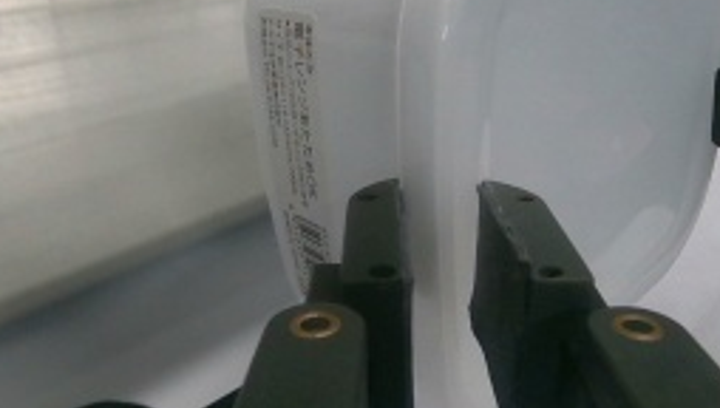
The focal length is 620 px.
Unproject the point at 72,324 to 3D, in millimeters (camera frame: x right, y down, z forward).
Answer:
(-89, 38, 194)

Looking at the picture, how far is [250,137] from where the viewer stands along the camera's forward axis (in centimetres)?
25.1

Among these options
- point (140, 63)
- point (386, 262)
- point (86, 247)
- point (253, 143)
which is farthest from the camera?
point (140, 63)

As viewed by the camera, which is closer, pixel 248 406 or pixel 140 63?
pixel 248 406

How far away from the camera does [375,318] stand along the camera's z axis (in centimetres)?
8.1

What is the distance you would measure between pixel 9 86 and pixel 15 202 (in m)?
0.06

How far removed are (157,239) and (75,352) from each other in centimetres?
4.3

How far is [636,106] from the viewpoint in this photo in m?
0.17

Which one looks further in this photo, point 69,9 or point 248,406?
point 69,9

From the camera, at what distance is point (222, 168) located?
235 mm

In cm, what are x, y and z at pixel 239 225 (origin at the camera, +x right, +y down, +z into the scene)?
(-4.5, 0.9, 23.8)

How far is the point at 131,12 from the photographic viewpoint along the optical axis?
0.968 ft

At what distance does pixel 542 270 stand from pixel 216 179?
16.8 centimetres

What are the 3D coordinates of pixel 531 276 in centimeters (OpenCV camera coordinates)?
(2.3, 1.0, 8.0)

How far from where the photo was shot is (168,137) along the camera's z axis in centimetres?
24.1

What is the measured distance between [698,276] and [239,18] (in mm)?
254

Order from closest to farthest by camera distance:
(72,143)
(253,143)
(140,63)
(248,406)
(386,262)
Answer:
(248,406)
(386,262)
(72,143)
(253,143)
(140,63)

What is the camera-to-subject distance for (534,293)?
0.08 metres

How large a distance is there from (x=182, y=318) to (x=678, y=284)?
0.22 metres

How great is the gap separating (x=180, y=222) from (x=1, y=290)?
0.183 ft

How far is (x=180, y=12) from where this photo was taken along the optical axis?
30.3 cm

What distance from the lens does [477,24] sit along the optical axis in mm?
104

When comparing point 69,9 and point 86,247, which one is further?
point 69,9
